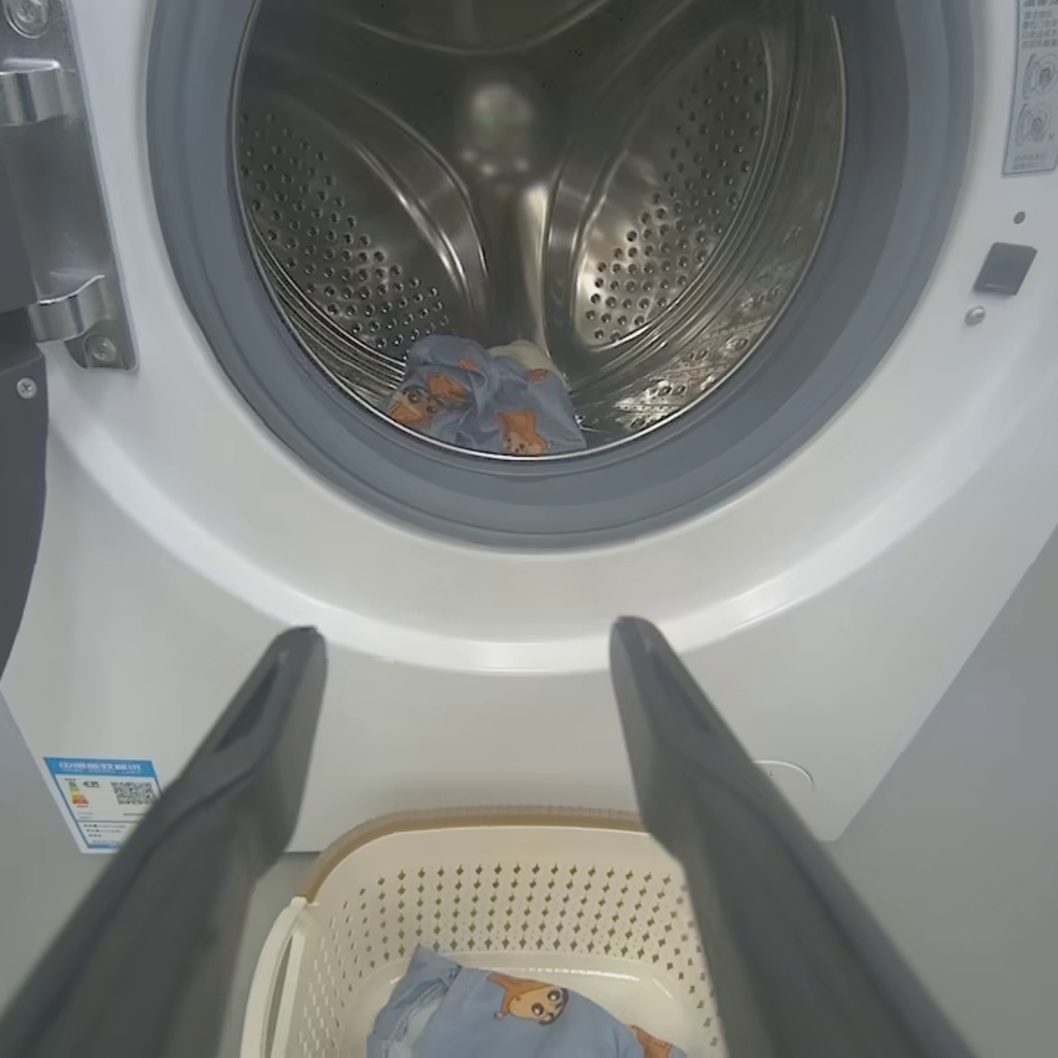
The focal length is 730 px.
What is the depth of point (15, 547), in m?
0.28
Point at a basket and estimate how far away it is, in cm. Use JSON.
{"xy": [542, 894], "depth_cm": 46.4}
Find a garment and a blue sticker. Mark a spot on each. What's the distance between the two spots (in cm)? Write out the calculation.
Garment: at (478, 398), depth ≈ 52.7 cm
Blue sticker: at (106, 788), depth ≈ 44.7 cm
Gap across the image ≈ 34.3 cm
Depth gap = 52.7 - 44.7 = 8.0 cm
Distance = sqrt(gap across the image^2 + depth gap^2) = sqrt(34.3^2 + 8.0^2) = 35.2 cm
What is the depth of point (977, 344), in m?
0.35
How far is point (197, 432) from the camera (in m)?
0.35
